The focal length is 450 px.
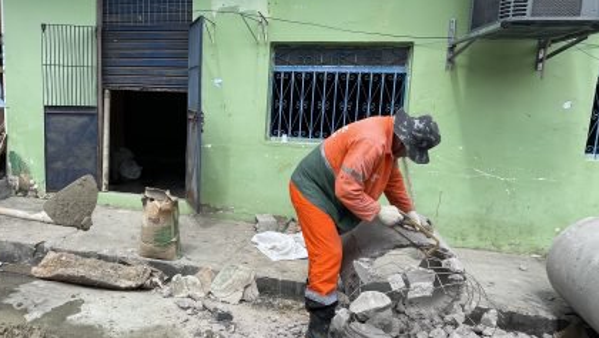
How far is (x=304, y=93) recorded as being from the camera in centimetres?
543

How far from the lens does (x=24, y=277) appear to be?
13.0ft

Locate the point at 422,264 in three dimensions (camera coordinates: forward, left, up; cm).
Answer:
(344, -85, -69)

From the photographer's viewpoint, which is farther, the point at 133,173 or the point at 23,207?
the point at 133,173

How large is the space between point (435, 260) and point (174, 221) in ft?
7.62

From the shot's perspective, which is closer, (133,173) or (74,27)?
(74,27)

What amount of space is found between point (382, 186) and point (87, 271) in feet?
9.08

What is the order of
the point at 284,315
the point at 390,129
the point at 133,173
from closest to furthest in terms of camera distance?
the point at 390,129 < the point at 284,315 < the point at 133,173

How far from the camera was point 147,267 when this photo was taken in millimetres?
4133

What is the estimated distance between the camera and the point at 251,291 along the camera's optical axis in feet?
13.3

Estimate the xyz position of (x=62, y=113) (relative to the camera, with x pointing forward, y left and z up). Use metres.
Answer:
(5.73, 3.30, 0.77)

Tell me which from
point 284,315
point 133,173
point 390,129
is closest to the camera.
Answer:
point 390,129

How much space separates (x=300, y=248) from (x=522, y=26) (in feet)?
9.25

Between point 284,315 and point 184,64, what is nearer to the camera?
point 284,315

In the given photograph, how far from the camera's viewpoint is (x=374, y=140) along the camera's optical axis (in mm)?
3040

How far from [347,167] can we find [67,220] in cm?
223

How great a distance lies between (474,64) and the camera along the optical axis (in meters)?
5.10

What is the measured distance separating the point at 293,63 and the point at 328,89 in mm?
523

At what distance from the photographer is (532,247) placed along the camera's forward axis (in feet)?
17.6

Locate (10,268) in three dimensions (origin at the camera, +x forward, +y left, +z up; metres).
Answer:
(4.12, 2.93, -1.02)

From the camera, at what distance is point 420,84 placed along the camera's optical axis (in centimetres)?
519

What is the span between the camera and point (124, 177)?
7119 mm

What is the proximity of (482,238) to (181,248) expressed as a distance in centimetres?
333
